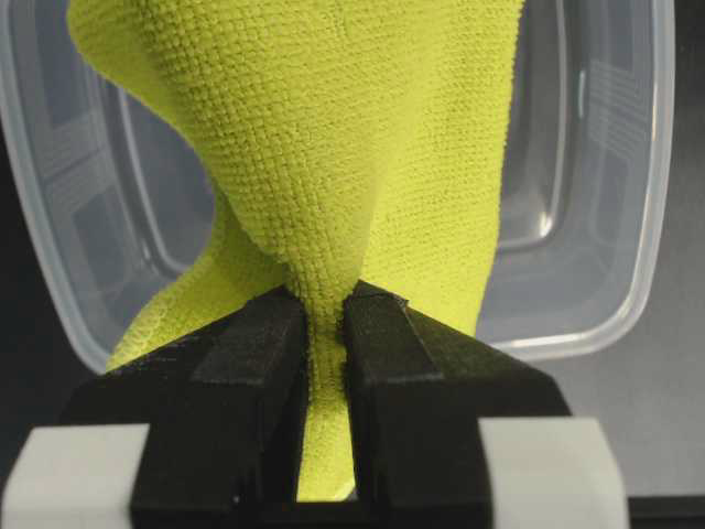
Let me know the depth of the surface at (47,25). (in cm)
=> 23.7 centimetres
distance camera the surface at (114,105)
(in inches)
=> 10.3 inches
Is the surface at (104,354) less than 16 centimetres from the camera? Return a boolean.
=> false
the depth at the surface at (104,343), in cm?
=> 26.3 centimetres
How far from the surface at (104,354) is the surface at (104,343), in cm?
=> 0.4 centimetres
